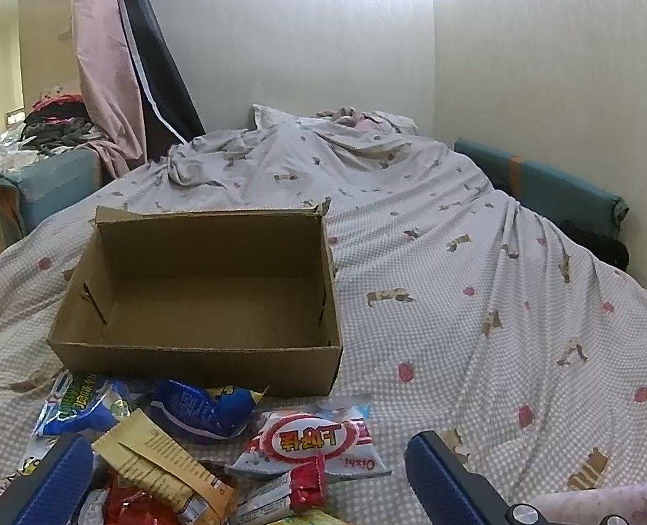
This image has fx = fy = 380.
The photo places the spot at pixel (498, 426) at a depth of 33.3 cm.
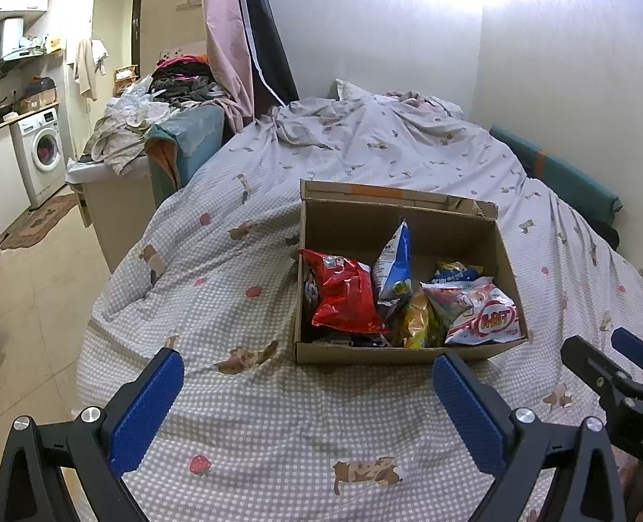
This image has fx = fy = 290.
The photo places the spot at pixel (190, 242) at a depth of 46.1 cm.
